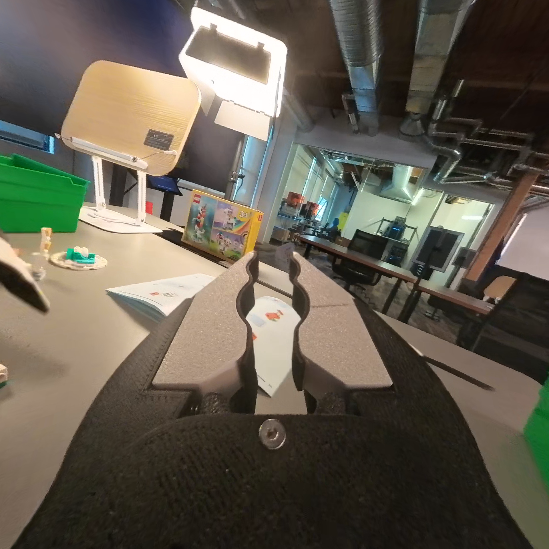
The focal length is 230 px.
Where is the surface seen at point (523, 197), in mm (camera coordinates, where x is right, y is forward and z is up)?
(3966, 3674, 1234)

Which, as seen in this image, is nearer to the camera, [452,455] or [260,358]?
[452,455]

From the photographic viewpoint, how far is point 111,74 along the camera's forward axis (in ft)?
1.885

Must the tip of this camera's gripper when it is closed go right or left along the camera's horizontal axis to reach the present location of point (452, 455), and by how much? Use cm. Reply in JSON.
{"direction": "right", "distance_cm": 3.9}

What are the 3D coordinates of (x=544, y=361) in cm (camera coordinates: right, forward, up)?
(168.0, 143.1, -54.3)

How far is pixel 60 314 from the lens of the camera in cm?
22.9

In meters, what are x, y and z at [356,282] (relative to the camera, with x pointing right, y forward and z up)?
(1.050, 2.930, -0.100)

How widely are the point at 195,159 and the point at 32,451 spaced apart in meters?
2.146

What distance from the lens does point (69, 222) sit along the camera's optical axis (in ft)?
1.413

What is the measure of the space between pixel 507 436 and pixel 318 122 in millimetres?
5881

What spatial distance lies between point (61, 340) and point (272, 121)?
80.8 cm

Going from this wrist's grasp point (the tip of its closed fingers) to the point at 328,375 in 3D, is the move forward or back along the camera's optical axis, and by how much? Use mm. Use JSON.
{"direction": "back", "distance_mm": 87}

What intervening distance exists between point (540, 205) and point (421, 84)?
3630 millimetres

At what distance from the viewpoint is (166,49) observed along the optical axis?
55.98 inches

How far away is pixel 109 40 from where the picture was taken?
1199 millimetres

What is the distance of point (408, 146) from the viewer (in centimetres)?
426.0

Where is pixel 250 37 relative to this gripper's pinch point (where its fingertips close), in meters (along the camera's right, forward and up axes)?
(-0.049, 0.328, 0.481)

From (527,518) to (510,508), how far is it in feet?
0.035

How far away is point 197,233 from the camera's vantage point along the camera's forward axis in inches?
23.79

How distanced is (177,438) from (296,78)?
5286 millimetres

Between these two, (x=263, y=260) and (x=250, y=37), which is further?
(x=263, y=260)

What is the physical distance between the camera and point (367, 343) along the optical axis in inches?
2.98

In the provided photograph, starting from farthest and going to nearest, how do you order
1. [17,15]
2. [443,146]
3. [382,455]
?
1. [443,146]
2. [17,15]
3. [382,455]

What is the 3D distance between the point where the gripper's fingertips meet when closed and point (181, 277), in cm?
29.1

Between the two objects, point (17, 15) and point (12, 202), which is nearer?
point (12, 202)

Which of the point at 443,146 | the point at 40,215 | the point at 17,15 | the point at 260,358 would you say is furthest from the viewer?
the point at 443,146

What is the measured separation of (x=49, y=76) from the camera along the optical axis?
107.8 centimetres
